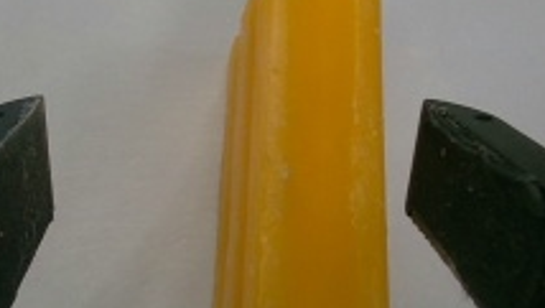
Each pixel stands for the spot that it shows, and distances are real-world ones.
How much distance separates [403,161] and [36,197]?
13.9 centimetres

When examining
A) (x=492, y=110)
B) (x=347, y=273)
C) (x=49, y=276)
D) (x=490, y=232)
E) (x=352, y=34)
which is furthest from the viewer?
(x=492, y=110)

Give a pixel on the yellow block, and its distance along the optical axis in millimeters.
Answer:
(311, 176), 124 millimeters

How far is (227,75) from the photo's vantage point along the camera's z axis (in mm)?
199

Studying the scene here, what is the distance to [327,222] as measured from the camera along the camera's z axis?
122 millimetres

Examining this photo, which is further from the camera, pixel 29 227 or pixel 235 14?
pixel 235 14

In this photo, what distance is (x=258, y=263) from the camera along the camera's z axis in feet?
0.383

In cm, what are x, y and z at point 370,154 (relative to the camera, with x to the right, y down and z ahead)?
(2.2, 0.0, 12.9)

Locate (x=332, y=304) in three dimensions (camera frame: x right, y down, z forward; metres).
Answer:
(0.012, 0.031, 0.116)

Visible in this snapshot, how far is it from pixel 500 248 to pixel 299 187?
46 mm

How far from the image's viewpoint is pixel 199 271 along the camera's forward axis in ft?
0.583

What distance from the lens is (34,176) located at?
9.6 cm

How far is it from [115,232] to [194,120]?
4.7cm

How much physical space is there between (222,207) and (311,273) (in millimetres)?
69

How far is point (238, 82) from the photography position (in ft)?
0.560

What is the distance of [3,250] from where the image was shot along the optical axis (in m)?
0.082

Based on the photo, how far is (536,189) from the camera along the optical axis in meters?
0.081
